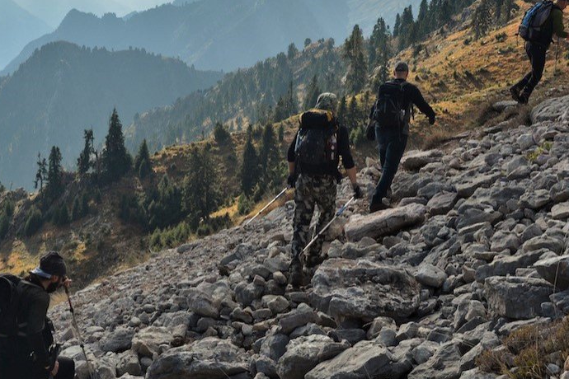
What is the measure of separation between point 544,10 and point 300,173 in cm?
963

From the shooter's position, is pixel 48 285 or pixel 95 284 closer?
pixel 48 285

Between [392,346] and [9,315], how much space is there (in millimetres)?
4990

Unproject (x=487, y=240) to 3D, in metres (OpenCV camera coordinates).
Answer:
(3.17, 0.80, 9.17)

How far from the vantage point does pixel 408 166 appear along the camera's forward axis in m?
15.3

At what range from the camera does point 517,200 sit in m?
10.1

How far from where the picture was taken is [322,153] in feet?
35.5

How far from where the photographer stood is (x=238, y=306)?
10540mm

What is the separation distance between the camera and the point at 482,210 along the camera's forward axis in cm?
1013

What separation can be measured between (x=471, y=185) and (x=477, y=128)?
6799mm

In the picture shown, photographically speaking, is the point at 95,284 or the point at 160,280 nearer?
the point at 160,280

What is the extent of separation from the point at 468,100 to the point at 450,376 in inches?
2018

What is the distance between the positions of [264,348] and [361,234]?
3.80m

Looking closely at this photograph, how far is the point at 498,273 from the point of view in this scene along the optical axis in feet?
25.6

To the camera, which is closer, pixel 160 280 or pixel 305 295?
pixel 305 295

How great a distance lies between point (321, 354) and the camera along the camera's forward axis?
7473 millimetres

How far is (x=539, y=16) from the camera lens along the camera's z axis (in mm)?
16159

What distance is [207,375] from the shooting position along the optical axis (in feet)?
27.0

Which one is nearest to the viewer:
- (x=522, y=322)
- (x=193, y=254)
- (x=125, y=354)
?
(x=522, y=322)

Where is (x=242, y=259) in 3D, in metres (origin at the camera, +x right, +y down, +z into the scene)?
(-1.02, 1.70, 13.92)

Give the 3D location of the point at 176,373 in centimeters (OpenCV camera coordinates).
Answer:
(-156, 267, 824)

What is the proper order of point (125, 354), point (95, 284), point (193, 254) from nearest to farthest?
point (125, 354) < point (193, 254) < point (95, 284)

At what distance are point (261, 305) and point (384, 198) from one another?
176 inches
